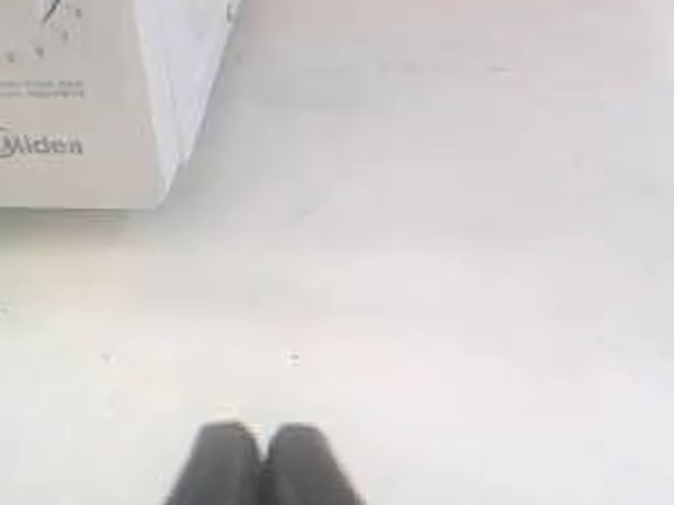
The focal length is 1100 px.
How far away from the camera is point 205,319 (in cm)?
36.2

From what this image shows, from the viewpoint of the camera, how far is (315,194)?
1.373ft

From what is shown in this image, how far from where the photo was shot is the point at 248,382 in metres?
0.339

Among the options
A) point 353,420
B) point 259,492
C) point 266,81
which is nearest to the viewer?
point 259,492

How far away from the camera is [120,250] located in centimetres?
39.0

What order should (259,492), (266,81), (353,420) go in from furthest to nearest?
(266,81), (353,420), (259,492)

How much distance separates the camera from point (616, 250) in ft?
1.271

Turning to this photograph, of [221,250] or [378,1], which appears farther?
[378,1]

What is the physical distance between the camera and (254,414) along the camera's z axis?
328 mm

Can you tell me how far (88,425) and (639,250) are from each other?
193mm

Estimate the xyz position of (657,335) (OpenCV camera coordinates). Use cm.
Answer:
(9.8, 2.5, 35.4)

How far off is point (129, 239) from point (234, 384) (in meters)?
0.086

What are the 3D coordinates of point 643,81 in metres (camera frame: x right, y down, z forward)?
(0.128, -0.072, 0.478)

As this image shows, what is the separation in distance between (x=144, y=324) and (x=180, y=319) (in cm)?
1.2

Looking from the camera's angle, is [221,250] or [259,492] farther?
[221,250]

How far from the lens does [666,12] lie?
0.527 metres

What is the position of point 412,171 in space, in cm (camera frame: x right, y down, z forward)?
(2.9, -3.1, 42.9)

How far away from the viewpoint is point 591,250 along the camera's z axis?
15.27 inches

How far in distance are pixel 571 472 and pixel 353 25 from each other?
11.03 inches

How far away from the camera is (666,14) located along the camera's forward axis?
525 mm

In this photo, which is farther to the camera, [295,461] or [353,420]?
[353,420]

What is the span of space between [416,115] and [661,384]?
0.169 m

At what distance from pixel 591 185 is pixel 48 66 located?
0.203 m
